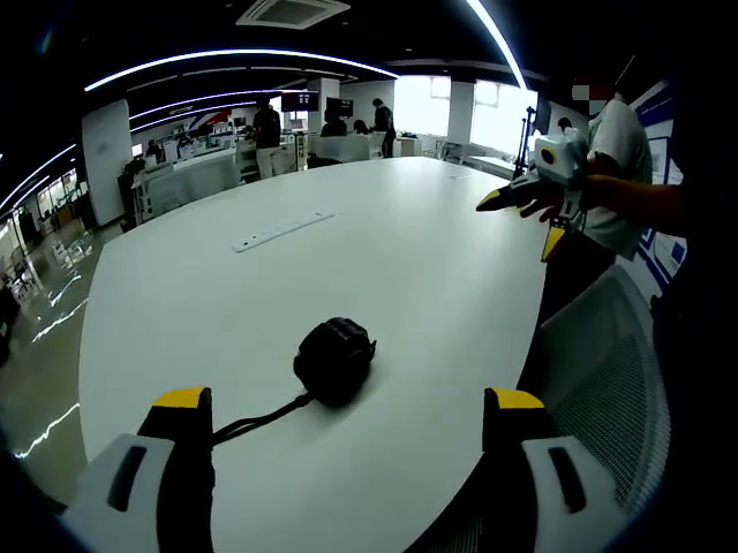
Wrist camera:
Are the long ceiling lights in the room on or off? Switched on
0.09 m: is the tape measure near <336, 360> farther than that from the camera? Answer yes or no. Yes
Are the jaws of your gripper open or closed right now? My gripper is open, with its two jaws spread wide apart.
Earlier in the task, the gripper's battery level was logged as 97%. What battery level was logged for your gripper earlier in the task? The battery level was logged as 97%.
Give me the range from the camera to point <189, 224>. 0.645 m
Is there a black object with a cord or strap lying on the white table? Yes, a black object with a thin strap is on the table.
